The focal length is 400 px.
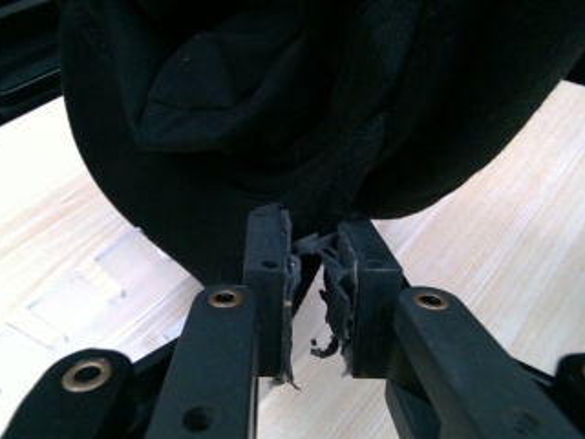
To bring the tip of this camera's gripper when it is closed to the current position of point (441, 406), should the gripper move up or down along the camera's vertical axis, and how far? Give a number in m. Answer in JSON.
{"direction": "down", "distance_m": 0.018}

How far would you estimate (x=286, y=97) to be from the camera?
0.14 m

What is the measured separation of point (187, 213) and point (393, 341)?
13.4 cm

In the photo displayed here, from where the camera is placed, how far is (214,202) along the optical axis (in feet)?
0.59

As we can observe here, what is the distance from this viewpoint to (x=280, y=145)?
0.15 metres

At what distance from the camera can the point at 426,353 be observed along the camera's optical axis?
0.06m

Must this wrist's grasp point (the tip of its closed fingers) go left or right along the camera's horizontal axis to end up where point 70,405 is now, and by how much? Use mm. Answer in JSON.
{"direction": "left", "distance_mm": 33}

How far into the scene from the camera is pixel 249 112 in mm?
138

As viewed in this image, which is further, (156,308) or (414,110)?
(156,308)

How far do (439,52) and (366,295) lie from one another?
0.181 feet

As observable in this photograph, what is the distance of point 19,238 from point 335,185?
312 mm

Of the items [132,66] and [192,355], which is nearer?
[192,355]

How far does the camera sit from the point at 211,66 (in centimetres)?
14.6

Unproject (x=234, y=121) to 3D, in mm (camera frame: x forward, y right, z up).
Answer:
(141, -21, 35)

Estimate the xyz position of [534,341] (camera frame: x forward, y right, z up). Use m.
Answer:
(0.237, 0.141, -0.071)

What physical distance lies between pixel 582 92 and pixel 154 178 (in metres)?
0.42

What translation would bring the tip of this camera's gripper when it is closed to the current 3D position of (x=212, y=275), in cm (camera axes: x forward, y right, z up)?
(7.7, -4.2, -1.9)

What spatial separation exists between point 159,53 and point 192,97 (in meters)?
0.03

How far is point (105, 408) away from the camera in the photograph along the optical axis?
50mm

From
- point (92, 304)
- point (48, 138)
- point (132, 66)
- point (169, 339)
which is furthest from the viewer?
point (48, 138)

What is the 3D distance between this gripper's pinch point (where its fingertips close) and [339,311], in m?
0.03

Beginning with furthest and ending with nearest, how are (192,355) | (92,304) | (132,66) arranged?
(92,304) > (132,66) > (192,355)

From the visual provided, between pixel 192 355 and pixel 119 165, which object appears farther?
pixel 119 165

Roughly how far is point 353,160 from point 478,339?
0.152 feet

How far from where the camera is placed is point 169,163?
182 millimetres

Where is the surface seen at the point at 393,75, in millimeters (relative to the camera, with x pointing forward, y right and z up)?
(95, 24, 34)

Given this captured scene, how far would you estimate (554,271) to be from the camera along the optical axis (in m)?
0.27
